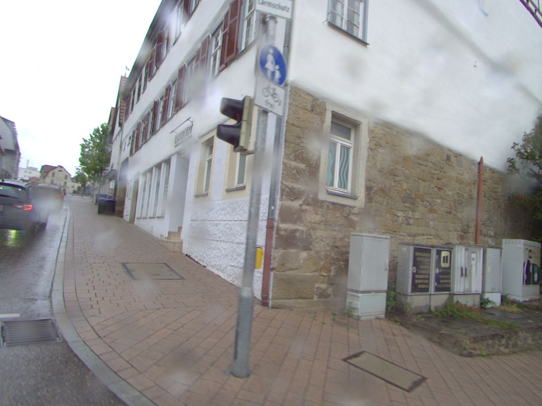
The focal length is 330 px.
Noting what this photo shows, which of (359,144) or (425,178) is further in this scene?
(425,178)

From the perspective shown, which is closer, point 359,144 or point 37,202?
point 359,144

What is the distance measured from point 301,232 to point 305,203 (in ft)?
1.60

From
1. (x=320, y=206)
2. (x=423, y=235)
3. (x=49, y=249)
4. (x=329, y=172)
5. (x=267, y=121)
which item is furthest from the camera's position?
(x=49, y=249)

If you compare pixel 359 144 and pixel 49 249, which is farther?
pixel 49 249

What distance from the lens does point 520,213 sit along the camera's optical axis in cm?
1110

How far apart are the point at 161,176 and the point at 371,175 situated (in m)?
8.86

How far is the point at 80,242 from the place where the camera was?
33.1 ft

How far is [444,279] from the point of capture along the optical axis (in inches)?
271

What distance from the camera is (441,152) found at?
8412mm

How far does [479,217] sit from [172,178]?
380 inches

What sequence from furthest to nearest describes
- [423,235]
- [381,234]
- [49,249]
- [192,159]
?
1. [192,159]
2. [49,249]
3. [423,235]
4. [381,234]

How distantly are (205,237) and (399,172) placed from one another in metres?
4.80

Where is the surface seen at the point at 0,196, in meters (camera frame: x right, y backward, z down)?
(-6.71, -8.63, -0.16)

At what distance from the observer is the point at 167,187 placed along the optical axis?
12.2m

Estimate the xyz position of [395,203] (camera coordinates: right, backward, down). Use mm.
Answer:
(2757, -7294, 8)

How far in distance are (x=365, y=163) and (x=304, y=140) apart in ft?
5.18

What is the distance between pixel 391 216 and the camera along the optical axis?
7229 mm

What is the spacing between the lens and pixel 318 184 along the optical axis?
607 centimetres

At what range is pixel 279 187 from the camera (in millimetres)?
5686

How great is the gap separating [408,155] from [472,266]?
2884mm

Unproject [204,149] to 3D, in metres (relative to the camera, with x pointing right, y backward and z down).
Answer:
(-1.86, -9.52, -1.46)

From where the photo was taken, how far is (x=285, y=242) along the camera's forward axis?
5608mm
